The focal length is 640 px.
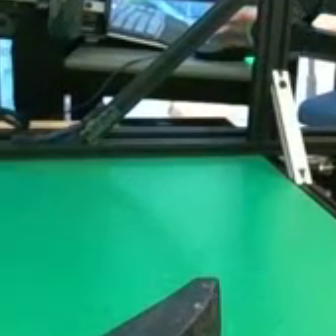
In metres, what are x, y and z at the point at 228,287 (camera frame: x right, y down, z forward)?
(0.047, 0.092, 0.489)

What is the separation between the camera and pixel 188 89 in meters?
1.02

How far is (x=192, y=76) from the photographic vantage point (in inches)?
40.35

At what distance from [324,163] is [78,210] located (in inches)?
14.71

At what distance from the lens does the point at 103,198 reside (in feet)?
2.14

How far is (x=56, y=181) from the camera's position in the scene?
0.70 m

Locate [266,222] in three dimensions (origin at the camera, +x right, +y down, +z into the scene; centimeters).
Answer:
(9.4, 5.2, 60.8)

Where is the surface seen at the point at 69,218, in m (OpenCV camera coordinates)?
(-0.084, 0.046, 0.607)

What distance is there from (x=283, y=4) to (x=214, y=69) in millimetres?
254

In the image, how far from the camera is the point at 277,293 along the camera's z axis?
1.572ft

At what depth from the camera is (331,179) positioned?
2.819 ft

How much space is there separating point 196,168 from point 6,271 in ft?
0.96

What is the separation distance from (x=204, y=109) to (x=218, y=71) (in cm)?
6.6

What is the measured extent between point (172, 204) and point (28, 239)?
0.15 meters

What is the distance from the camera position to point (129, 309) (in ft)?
1.50

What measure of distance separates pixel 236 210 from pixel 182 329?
0.56m

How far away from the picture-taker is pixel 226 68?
1.04m

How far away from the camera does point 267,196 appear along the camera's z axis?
672 millimetres
